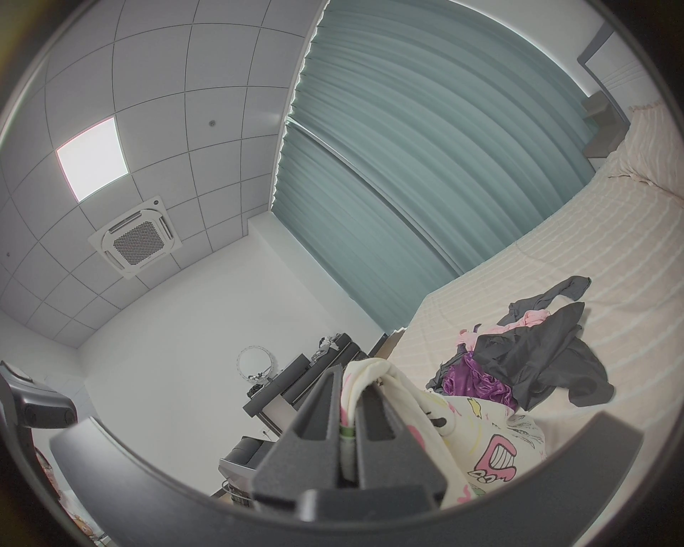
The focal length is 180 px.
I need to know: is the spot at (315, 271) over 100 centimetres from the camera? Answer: Yes
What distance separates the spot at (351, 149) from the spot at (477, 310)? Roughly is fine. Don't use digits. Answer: One hundred sixty-eight centimetres
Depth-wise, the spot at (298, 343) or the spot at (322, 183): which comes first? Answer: The spot at (322, 183)
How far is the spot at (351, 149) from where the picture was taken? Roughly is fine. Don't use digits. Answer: One hundred fifty-seven centimetres
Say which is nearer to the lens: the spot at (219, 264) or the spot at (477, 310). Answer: The spot at (477, 310)
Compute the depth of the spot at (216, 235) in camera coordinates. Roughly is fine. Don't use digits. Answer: Two hundred fifty-two centimetres
